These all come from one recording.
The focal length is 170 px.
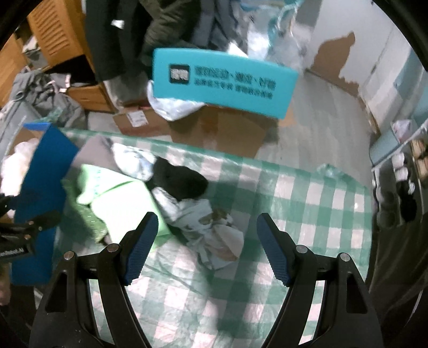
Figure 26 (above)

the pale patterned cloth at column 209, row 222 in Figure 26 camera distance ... 200 millimetres
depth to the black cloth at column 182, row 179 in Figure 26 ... 205 millimetres
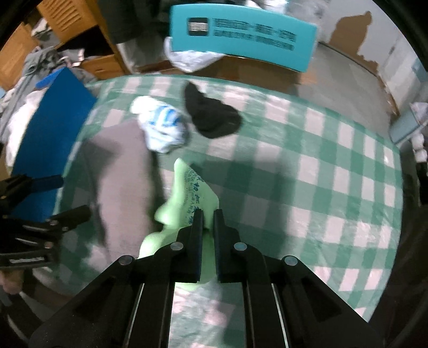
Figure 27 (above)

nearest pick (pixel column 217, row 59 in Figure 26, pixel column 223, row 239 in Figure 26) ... pixel column 223, row 239 in Figure 26
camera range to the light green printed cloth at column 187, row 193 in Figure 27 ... 131 millimetres
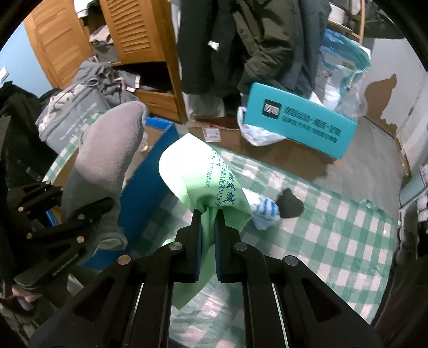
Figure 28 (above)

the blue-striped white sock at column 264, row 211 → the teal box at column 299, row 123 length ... 300 millimetres
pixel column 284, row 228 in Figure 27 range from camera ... 175 millimetres
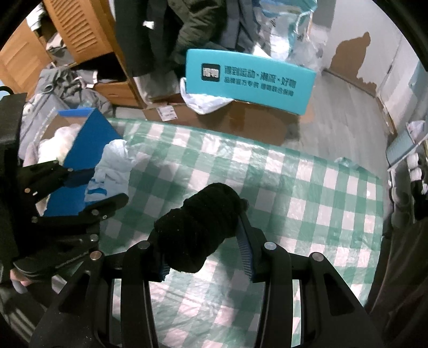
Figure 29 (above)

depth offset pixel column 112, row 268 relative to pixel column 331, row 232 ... -156 millimetres
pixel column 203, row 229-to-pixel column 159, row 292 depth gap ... 116 millimetres
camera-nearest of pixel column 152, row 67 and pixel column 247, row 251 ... pixel column 247, row 251
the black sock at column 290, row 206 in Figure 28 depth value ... 255 millimetres
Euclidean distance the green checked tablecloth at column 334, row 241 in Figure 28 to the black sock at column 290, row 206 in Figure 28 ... 149 millimetres
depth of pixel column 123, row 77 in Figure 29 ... 805 millimetres
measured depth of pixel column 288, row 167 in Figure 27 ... 191 millimetres
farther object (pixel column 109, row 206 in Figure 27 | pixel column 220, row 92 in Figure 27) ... pixel column 220, row 92 in Figure 27
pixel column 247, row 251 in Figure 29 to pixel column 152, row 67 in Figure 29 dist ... 619 millimetres
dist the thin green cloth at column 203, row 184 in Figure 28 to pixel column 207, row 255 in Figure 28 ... 55 millimetres
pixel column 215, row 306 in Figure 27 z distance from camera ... 150 millimetres
